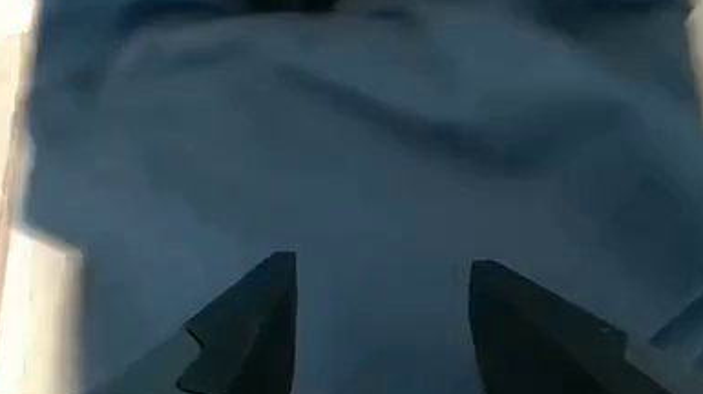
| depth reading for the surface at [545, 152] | 0.18 meters |
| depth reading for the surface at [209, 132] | 0.20 meters |
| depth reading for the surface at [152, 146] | 0.21 meters |
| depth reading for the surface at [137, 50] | 0.22 meters |
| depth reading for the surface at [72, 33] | 0.22 meters |
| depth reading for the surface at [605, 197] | 0.17 meters |
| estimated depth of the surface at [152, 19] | 0.22 meters |
